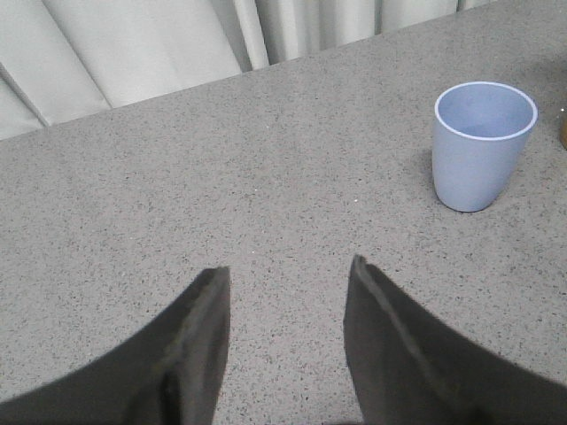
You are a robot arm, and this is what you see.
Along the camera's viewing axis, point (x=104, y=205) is 50.0 cm out.
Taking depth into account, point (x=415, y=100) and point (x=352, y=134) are 9.8 cm apart.
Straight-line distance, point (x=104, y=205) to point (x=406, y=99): 38.8 cm.
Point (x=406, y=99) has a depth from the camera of 55.4 cm.
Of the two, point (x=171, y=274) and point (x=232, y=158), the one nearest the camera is point (x=171, y=274).
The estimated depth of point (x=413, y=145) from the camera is 49.5 cm.
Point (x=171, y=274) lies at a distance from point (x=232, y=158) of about 16.5 cm.
